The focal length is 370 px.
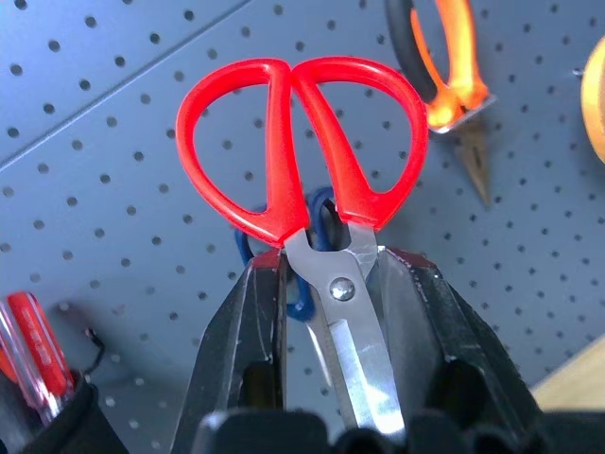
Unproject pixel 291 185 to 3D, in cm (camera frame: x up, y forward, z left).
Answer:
(1.3, 11.0, 0.3)

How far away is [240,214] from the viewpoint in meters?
0.110

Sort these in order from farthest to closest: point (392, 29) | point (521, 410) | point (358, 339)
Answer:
point (392, 29) > point (358, 339) > point (521, 410)

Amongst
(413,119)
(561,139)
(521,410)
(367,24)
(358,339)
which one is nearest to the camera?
(521,410)

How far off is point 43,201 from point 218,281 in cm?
11.6

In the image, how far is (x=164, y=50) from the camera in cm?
21.4

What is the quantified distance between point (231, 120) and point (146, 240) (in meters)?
0.093

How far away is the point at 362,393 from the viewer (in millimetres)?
87

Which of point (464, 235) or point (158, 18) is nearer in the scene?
point (158, 18)

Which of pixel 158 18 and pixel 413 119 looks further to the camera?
pixel 158 18

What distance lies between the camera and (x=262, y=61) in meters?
0.136

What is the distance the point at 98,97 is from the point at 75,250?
0.094m

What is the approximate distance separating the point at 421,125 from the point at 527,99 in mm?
192

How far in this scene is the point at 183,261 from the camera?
24.4 cm

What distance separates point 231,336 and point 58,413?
0.190 m

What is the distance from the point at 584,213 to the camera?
0.962ft

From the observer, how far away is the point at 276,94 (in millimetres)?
125

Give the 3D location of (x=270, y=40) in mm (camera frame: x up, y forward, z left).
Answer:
(114, 224, 19)

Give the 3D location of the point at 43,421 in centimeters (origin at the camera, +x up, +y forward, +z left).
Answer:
(-10.5, 20.0, 14.1)

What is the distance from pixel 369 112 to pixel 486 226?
0.410ft

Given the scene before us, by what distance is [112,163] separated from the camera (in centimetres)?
22.3

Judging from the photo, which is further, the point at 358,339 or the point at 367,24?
the point at 367,24

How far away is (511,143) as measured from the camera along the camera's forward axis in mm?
266
